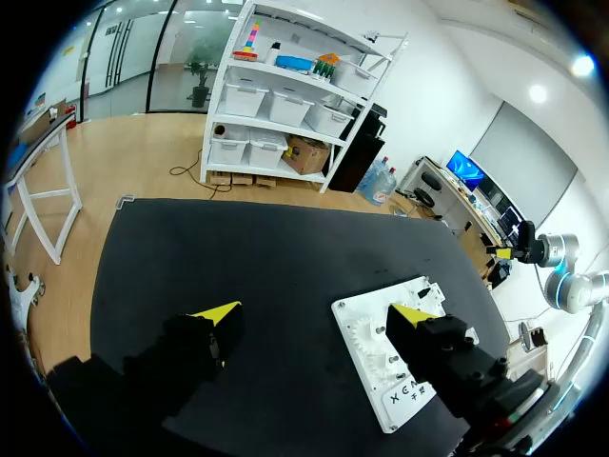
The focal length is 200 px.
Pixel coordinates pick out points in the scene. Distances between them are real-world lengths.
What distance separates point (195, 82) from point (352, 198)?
256.6 centimetres

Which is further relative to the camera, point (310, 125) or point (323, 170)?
point (323, 170)

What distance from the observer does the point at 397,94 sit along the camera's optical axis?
1.652 meters

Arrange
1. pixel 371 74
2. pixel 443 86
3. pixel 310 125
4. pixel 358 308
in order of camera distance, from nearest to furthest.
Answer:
pixel 358 308 → pixel 371 74 → pixel 310 125 → pixel 443 86

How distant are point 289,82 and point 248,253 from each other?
1.689 metres

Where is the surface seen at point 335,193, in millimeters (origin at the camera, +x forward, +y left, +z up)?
(1976, -215, 390)

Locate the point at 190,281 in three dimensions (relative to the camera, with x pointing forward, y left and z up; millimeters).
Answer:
(229, 166, -66)

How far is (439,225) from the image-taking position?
78.2 centimetres

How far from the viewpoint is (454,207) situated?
2.502m

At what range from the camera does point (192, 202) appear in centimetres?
31.4

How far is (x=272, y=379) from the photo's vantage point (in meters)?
0.194

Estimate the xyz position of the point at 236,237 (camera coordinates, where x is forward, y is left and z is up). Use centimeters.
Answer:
(31.3, 12.7, -0.8)

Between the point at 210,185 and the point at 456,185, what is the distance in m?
2.904

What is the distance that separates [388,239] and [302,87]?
160.4 centimetres

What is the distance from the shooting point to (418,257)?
513 mm

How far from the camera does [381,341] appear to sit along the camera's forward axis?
27.9 cm

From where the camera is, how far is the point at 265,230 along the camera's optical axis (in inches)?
13.78

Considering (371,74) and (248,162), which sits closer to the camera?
(371,74)

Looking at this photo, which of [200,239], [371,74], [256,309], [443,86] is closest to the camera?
[256,309]

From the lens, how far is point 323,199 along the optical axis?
181.3cm

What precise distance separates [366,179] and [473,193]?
5.945 feet

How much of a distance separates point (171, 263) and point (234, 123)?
127.0 centimetres

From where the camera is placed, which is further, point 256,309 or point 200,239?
point 200,239
